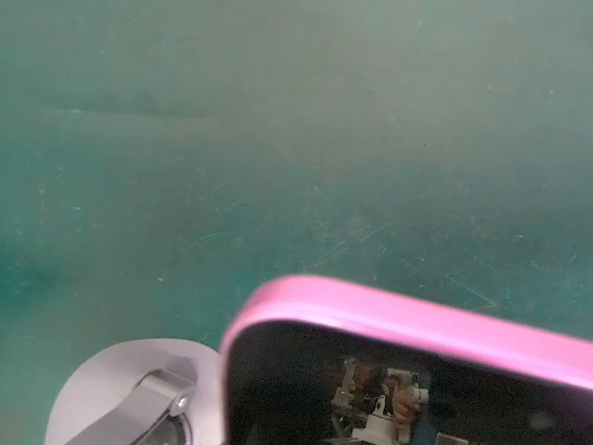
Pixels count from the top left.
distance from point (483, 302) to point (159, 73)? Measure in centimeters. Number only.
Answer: 18.9
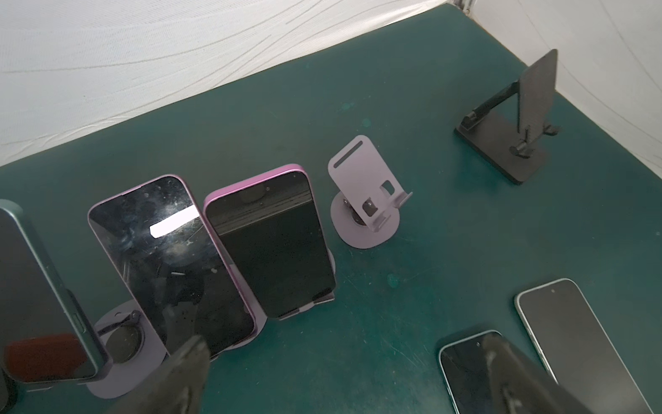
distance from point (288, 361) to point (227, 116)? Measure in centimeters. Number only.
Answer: 33.0
